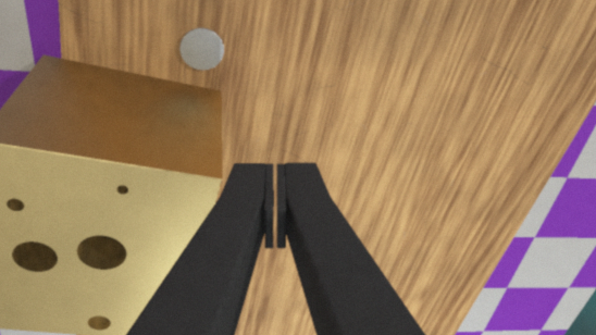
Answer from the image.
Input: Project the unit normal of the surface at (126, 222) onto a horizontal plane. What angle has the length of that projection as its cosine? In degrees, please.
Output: 90
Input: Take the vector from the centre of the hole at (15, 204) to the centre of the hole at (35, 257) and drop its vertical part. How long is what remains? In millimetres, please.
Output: 29
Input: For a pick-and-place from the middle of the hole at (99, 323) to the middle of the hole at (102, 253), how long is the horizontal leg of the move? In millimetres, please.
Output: 48
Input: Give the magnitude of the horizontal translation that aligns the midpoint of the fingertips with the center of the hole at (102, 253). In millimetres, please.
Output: 98
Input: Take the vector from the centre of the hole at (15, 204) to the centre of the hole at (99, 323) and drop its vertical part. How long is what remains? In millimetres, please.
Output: 78
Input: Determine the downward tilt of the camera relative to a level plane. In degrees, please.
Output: 53
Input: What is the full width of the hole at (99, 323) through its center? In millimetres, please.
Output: 11
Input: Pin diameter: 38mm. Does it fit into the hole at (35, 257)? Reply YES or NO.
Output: NO
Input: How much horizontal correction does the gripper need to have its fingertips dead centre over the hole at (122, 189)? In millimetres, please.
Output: 66
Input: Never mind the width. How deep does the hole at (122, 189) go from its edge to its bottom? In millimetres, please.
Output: 4
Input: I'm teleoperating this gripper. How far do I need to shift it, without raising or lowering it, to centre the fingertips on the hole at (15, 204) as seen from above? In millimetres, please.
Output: 106
